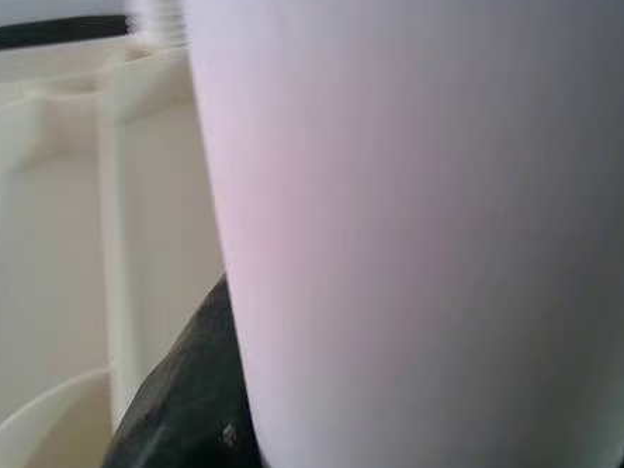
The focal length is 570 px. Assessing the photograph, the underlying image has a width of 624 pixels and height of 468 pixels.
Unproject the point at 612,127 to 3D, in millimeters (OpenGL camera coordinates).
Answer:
(23, 8, -41)

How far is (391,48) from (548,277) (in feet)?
0.078

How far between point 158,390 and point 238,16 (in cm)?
4.0

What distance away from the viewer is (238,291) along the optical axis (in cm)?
5.9

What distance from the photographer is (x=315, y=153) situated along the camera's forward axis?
0.048 meters

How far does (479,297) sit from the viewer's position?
50mm

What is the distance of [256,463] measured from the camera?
6.3cm

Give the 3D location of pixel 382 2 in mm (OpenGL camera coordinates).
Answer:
(5, 17, -40)

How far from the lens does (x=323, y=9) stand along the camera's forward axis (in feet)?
0.137

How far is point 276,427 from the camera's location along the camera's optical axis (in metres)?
0.060

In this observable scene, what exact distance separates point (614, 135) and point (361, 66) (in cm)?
2.0

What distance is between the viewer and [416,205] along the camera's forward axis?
0.047m

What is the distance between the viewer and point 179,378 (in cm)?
6.3

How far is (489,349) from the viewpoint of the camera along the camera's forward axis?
0.173 ft

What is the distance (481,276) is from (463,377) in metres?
0.012

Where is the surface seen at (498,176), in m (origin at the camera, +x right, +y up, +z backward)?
(0.015, 0.005, -0.044)
